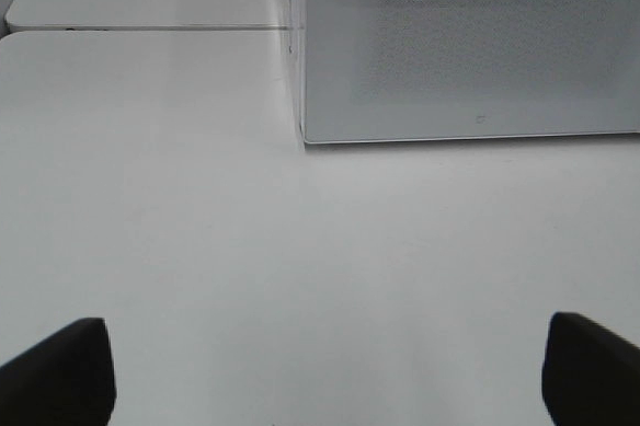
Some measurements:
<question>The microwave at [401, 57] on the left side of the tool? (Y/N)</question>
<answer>N</answer>
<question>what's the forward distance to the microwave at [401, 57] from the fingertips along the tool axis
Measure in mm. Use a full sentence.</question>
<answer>The gripper's remaining advance to be level with the microwave at [401, 57] is 379 mm.</answer>
